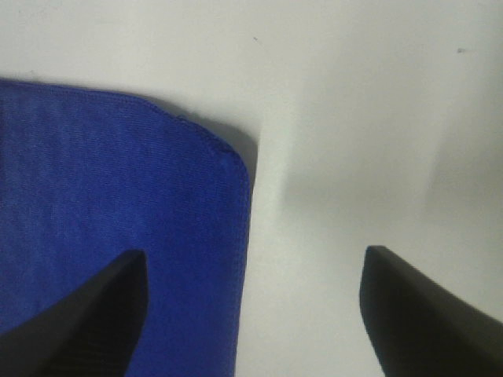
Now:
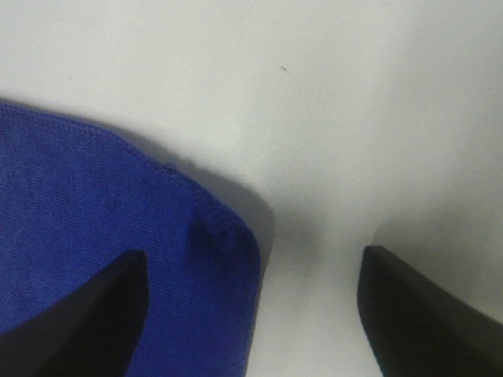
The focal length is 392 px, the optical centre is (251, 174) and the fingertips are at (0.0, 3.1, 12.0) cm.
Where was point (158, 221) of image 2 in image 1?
[177, 159]
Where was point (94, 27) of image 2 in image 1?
[123, 25]
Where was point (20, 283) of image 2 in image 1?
[84, 218]
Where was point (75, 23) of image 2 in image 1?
[110, 24]
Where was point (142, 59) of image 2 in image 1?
[158, 43]
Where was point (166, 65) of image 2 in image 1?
[175, 46]
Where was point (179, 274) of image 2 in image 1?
[194, 196]
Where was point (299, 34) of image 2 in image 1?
[263, 13]
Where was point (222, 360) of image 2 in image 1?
[228, 253]
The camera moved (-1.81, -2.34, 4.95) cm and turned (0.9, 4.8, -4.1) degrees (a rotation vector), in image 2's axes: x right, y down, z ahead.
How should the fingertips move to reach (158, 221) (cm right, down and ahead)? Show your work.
Match in image 1: (177, 159)
Lens distortion: small
Corrected for the turn = (177, 159) rotated by (-0.9, -4.8, 4.1) degrees = (144, 158)
Disparity in y = 158 − 221 = -63 px
Pixels from centre = 158 − 174 = -16 px
Depth = (focal length × move down − pixels from centre × move ahead) ÷ disparity = (392 × (-2.34) − (-16) × 4.95) ÷ (-63) = (-917.28 − (-79.2)) ÷ (-63) = -838.08 ÷ (-63) = 13.3 cm
Right of the camera = (x − centre x) × depth ÷ focal length = (158 − 251) × 13.3 ÷ 392 = -3.2 cm
Down from the camera = (y − centre y) × depth ÷ focal length = (221 − 174) × 13.3 ÷ 392 = 1.6 cm
From the fingertips = (right, down, depth) − fingertips = (-3.2, 1.6, 13.3) − (0.0, 3.1, 12.0) = (-3.2, -1.5, 1.3) cm
Would closing now pinch that exact spot? no
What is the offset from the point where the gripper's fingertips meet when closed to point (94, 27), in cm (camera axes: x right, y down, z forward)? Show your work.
Match in image 1: (123, 25)
Lens distortion: small, but the parallax is too slight for a reliable depth
Estimated depth ≈ 13.6 cm
Right of the camera = (x − centre x) × depth ÷ focal length = (94 − 251) × 13.6 ÷ 392 = -5.4 cm
Down from the camera = (y − centre y) × depth ÷ focal length = (27 − 174) × 13.6 ÷ 392 = -5.1 cm
From the fingertips = (right, down, depth) − fingertips = (-5.4, -5.1, 13.6) − (0.0, 3.1, 12.0) = (-5.4, -8.2, 1.6) cm
Would closing now pinch that exact spot? no
